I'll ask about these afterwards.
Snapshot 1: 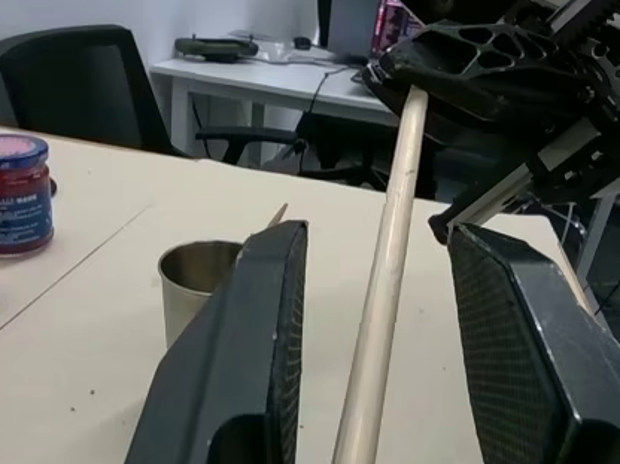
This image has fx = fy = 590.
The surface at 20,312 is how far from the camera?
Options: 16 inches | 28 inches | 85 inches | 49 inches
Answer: 16 inches
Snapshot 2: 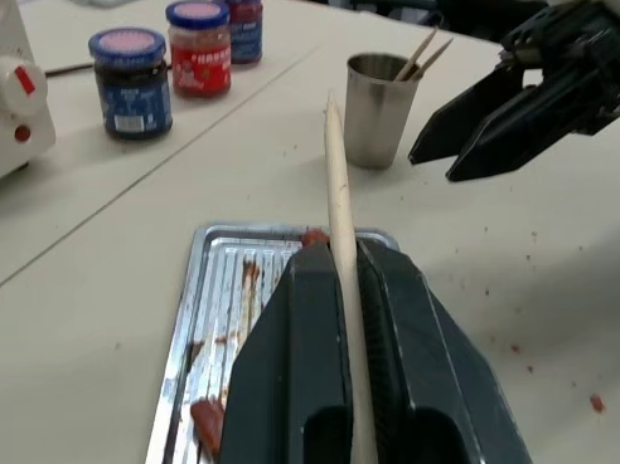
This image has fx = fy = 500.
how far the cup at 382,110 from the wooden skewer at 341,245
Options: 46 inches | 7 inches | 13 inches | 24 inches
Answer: 13 inches
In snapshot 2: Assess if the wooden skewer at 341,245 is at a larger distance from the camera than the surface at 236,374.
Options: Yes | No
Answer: Yes
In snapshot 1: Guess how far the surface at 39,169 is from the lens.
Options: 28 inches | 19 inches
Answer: 19 inches
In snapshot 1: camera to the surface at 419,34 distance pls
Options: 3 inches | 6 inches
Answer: 6 inches
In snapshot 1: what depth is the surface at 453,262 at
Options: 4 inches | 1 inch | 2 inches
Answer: 4 inches
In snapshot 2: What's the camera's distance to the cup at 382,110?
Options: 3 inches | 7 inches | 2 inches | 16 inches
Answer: 16 inches
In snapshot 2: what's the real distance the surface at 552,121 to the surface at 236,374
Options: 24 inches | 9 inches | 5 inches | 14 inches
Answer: 9 inches
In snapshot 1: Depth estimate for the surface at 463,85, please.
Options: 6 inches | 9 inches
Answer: 6 inches
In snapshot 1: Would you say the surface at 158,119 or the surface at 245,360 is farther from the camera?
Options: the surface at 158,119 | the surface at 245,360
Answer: the surface at 158,119
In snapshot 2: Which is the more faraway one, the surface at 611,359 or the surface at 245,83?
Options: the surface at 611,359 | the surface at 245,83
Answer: the surface at 245,83
